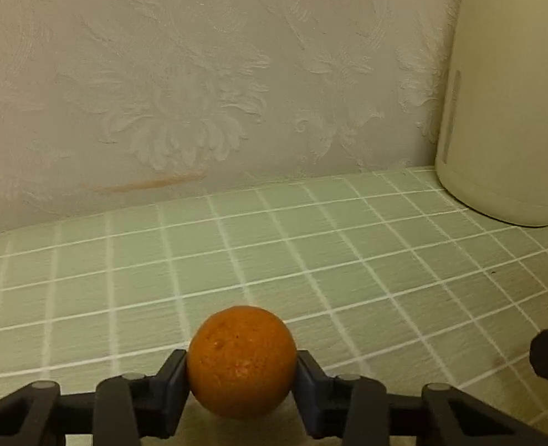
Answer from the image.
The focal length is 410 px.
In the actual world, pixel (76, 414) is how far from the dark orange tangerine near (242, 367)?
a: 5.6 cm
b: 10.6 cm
a
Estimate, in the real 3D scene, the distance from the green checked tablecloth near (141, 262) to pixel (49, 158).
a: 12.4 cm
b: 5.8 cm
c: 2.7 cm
a
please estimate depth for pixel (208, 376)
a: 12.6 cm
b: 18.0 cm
a
